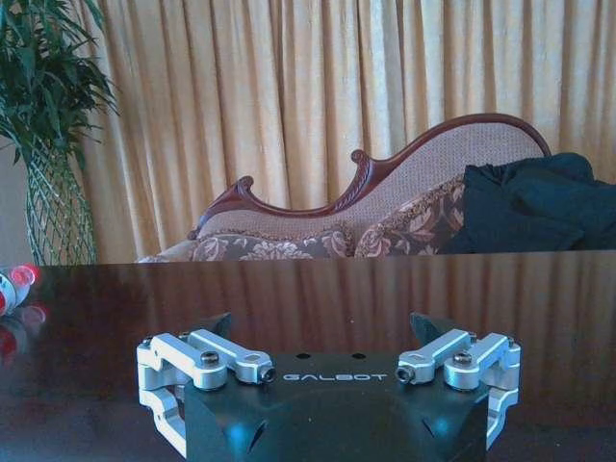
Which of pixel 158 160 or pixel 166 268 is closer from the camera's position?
pixel 166 268

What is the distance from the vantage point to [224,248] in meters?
1.631

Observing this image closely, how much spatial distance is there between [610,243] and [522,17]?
5.318 ft

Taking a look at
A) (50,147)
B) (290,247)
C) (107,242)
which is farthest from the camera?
(107,242)

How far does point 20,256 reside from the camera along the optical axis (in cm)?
256.2

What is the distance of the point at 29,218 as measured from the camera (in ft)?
6.173

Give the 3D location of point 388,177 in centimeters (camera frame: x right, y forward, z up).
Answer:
(38.6, 171.2, 25.3)

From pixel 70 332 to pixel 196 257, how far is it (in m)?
1.244

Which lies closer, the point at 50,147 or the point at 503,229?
the point at 503,229

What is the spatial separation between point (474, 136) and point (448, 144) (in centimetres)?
11.1

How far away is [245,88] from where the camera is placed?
2299mm

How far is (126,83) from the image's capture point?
2421mm

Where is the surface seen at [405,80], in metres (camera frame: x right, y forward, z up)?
(0.578, 2.118, 0.864)

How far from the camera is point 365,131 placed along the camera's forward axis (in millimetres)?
2205

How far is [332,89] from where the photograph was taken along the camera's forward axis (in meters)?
2.208

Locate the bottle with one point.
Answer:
(11, 283)

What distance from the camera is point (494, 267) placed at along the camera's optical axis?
0.516 metres

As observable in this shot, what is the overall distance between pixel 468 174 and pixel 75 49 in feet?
6.685
